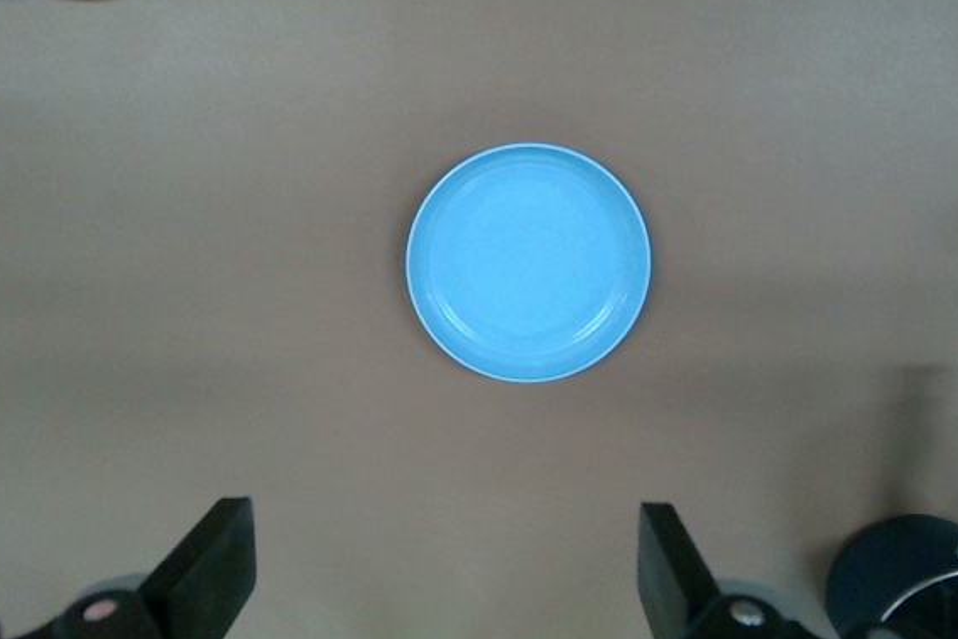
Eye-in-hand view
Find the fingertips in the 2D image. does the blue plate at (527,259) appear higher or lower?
higher

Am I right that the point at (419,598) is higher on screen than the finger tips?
no

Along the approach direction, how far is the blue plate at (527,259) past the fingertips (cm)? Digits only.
38.9

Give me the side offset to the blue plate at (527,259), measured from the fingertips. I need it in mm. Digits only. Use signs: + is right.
+41

